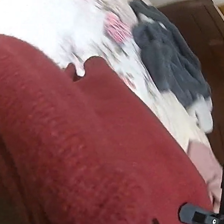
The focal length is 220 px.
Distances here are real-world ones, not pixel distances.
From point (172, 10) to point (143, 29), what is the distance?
0.906 metres

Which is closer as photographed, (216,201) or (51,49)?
(51,49)

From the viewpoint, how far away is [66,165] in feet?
0.218

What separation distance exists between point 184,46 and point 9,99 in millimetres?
1142

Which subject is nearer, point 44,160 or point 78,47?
point 44,160

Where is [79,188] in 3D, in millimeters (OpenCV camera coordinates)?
(-10, 23, 63)

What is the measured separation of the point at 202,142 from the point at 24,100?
990 millimetres

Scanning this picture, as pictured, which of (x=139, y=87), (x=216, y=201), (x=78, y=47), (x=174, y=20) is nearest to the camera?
(x=78, y=47)

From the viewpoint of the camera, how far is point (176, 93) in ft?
3.212

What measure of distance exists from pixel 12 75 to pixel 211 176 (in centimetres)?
99.7

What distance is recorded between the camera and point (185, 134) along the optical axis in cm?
90.9

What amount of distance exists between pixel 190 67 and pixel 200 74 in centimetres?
10.8

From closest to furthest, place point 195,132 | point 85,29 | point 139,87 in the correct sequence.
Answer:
point 85,29 < point 139,87 < point 195,132

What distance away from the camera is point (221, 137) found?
123.5cm

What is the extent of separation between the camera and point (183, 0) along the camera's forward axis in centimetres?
163.1

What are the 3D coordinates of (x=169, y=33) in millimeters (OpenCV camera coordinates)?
(284, -386, 1028)

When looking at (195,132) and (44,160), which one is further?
(195,132)

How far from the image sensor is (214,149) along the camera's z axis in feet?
3.997

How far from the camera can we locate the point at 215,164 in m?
0.955

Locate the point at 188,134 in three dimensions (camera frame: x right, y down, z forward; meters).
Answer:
(0.329, 0.089, 0.926)

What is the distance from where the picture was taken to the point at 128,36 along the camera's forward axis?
0.737m

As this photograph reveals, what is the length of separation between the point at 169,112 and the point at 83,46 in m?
0.493

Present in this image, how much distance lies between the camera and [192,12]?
5.188 ft
